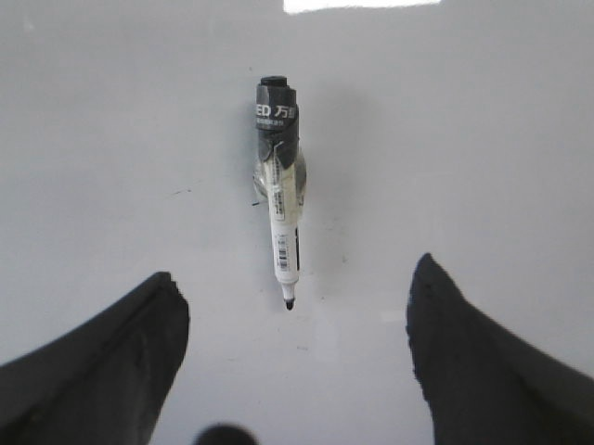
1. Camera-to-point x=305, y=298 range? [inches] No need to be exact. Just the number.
11
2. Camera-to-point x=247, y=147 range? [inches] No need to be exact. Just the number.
10
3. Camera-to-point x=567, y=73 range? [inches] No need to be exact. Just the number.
10
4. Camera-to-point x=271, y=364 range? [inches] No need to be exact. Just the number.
12
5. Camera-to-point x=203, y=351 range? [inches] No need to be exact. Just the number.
12
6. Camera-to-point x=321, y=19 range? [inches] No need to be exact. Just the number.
9
